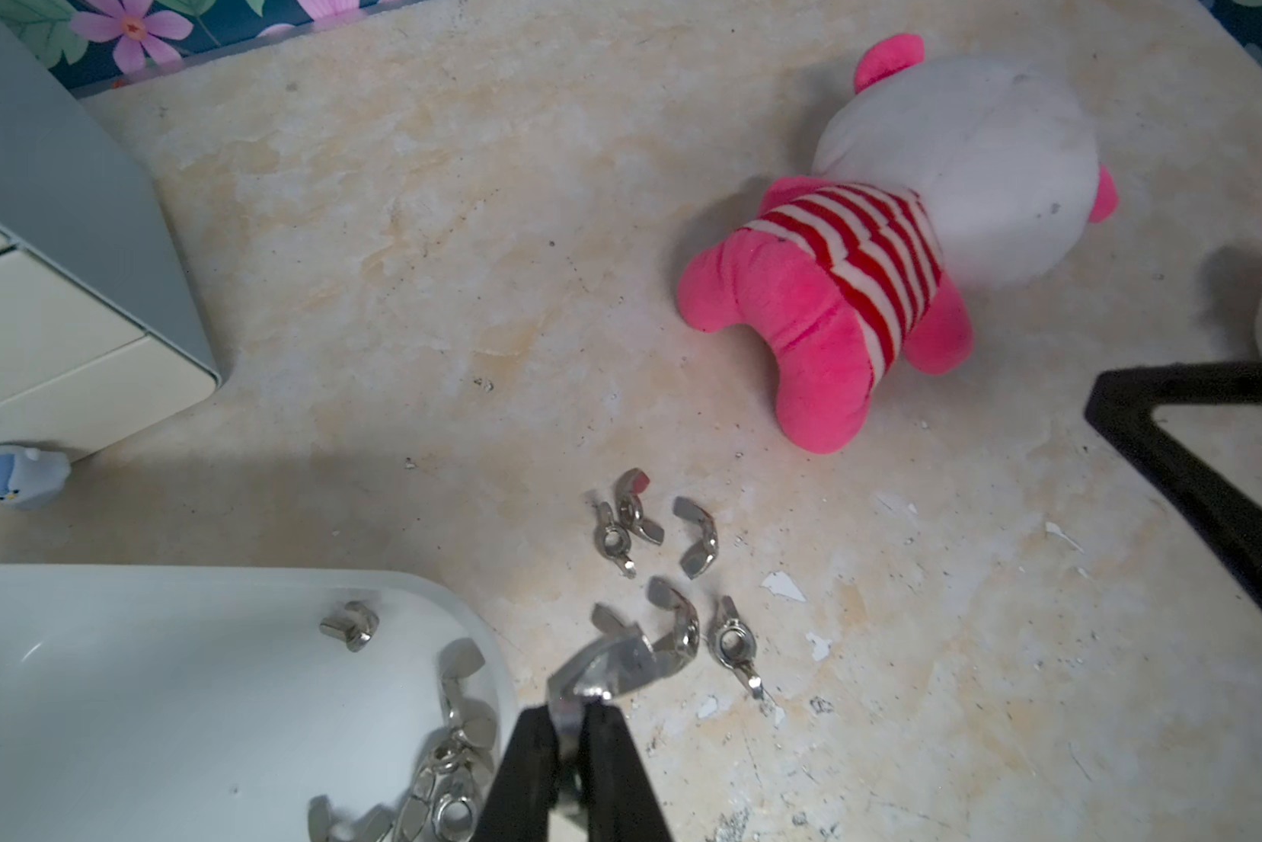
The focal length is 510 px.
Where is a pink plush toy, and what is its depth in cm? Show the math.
Pixel: (954, 193)
Edges: (772, 348), (1045, 77)
Span in the image = sqrt((1045 - 772)^2 + (348 - 77)^2) = 385 px
Physical span ≈ 16.0 cm
Distance = focal length * physical span / span in the image = 510 * 16.0 / 385 = 21.2 cm
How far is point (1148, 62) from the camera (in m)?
0.351
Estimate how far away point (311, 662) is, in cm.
22.7
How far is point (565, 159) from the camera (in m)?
0.307
